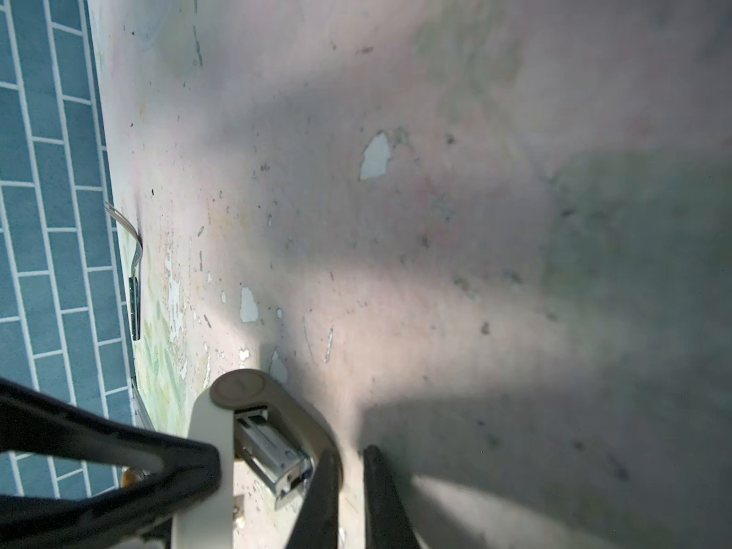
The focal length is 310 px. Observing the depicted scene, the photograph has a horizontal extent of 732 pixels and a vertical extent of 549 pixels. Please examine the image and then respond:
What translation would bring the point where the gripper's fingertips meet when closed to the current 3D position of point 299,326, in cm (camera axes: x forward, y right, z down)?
(2.6, -1.8, -3.5)

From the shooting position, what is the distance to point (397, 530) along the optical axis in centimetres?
6.3

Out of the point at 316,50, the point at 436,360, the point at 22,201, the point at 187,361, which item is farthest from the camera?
the point at 22,201

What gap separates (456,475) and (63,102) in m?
0.69

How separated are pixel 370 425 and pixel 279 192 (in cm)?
8.5

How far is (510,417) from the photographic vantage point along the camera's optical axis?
6.5 cm

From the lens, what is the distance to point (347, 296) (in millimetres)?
97

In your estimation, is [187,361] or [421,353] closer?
[421,353]

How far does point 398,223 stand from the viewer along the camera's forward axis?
0.265 ft

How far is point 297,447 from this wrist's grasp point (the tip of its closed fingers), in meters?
0.02

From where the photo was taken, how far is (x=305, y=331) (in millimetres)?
115

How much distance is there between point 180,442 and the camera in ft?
0.31

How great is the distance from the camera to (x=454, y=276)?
2.81 inches

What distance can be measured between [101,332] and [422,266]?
0.67 m

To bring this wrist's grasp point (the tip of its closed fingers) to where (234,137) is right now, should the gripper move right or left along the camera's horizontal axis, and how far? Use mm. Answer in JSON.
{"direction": "left", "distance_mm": 54}

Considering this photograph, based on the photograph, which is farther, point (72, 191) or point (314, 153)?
point (72, 191)

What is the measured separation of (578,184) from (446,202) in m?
0.02

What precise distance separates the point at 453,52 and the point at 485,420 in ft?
0.24

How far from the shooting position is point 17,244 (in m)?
0.44

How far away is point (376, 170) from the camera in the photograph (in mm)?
85

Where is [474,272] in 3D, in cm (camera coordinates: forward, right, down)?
(6.8, 2.3, 0.0)

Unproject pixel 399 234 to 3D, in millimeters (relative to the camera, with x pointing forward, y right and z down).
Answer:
(81, 8, -9)

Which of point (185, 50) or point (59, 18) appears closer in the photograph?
point (185, 50)

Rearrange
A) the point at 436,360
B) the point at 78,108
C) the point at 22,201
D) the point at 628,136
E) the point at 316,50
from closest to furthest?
the point at 628,136 → the point at 436,360 → the point at 316,50 → the point at 22,201 → the point at 78,108

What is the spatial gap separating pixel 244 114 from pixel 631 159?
13.4 cm

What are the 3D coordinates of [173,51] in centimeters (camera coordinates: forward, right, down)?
(19.1, -12.0, -12.9)

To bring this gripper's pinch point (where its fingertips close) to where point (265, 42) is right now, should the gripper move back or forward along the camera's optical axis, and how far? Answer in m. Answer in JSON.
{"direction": "forward", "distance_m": 0.025}
